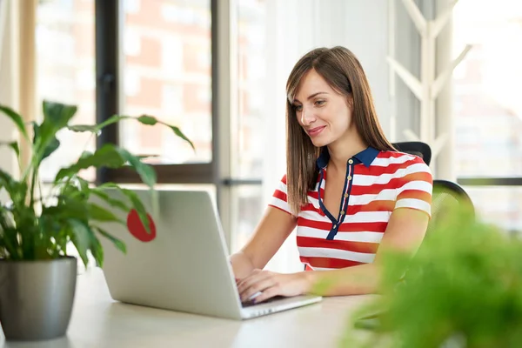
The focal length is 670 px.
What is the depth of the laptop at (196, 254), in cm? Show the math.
Opposite edges: (102, 265), (321, 298)
True span ≈ 37.3 cm
Span in the image = sqrt((321 - 102)^2 + (298 - 265)^2) = 221 px
Depth = focal length * true span / span in the image = 670 * 37.3 / 221 = 113.1 cm
